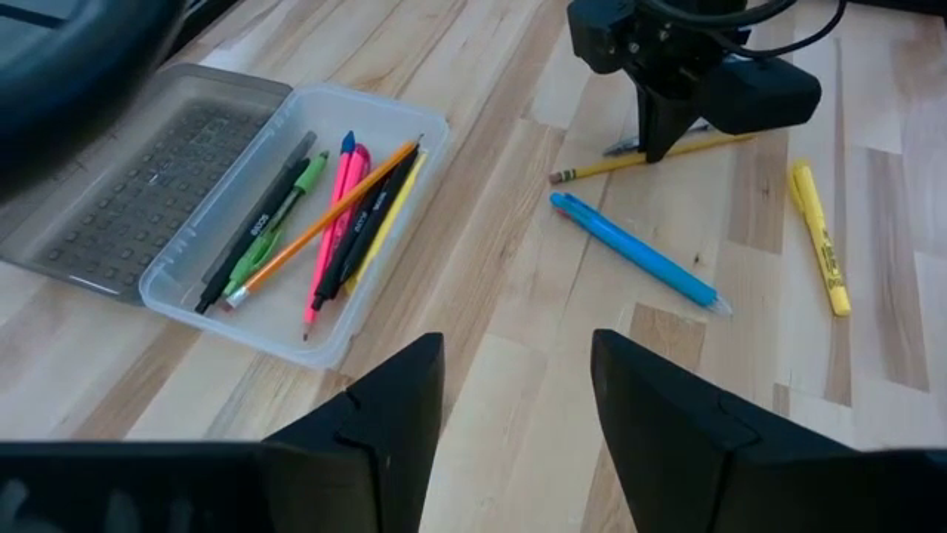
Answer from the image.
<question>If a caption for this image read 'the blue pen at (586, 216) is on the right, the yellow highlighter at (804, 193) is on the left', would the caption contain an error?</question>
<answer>Yes.</answer>
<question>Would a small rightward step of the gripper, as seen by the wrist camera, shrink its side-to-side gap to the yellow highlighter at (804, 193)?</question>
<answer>Yes.</answer>
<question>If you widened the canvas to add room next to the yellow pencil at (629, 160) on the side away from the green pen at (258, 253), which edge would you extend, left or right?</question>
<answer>Right.</answer>
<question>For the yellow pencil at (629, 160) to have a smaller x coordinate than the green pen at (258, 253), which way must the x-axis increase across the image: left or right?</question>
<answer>Left.</answer>
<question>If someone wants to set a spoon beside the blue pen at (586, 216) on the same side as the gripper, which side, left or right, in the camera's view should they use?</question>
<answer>Left.</answer>
